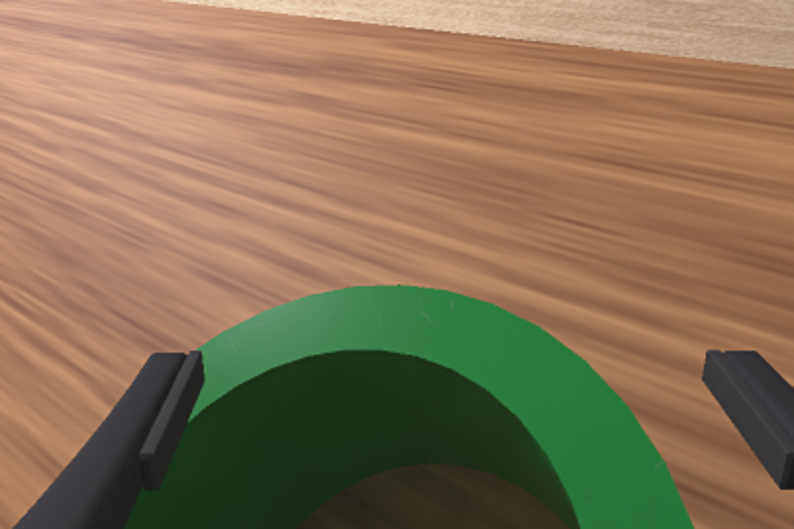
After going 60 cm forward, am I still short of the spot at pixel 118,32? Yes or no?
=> no
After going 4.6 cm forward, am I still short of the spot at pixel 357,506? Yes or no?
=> no
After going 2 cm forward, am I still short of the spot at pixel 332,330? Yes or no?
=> no
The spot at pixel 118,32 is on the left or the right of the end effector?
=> left
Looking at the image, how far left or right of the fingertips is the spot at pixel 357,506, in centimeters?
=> left 1.7 cm
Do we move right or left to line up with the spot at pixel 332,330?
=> left
